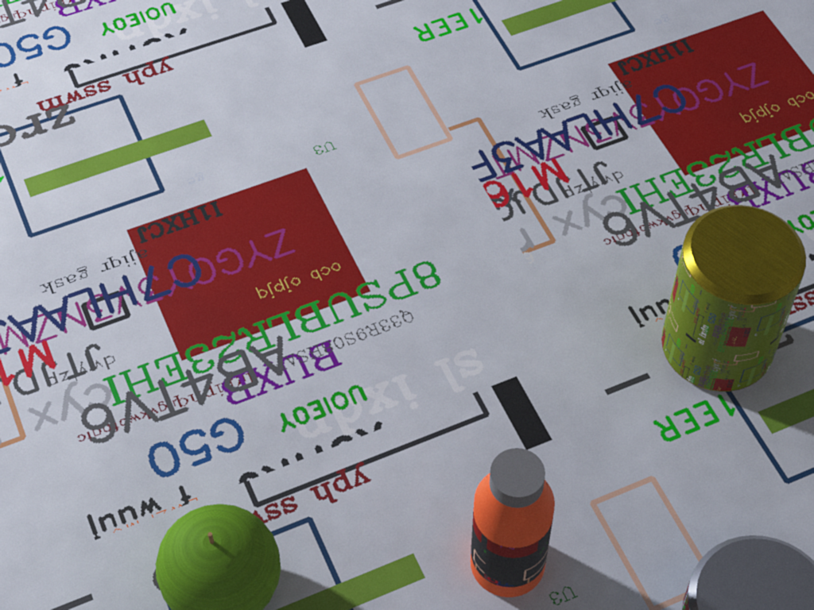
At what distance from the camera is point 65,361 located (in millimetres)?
1017

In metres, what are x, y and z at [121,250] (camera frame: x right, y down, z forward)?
(-0.198, -0.038, 1.067)

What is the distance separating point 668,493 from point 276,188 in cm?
35.3

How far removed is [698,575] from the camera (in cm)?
89.2

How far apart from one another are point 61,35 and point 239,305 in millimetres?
293

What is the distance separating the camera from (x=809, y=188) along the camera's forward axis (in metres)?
1.09

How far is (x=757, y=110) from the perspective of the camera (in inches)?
44.60

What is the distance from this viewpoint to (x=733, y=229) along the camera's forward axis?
936 millimetres

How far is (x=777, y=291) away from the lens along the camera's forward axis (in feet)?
2.99

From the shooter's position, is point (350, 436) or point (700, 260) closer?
point (700, 260)

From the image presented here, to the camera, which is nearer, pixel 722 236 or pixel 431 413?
pixel 722 236

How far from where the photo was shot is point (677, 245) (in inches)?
41.93

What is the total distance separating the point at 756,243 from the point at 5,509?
0.49 metres

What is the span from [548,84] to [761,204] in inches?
7.24

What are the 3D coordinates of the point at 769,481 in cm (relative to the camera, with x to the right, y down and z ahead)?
(22.7, 11.1, 96.3)

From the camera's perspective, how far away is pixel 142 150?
3.663 feet

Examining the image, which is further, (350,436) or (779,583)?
(350,436)
